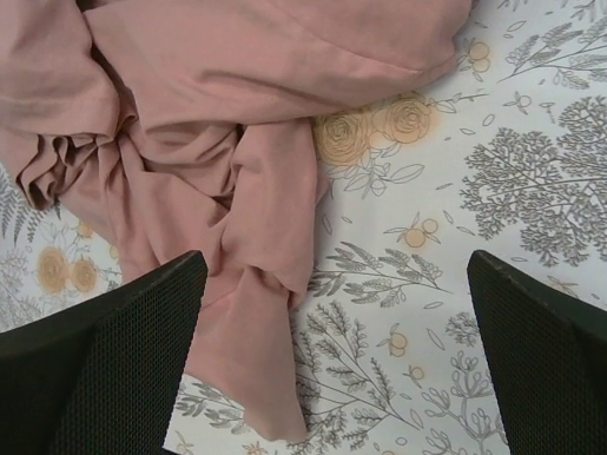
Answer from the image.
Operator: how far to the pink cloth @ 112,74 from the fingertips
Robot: About 26.3 cm straight-line.
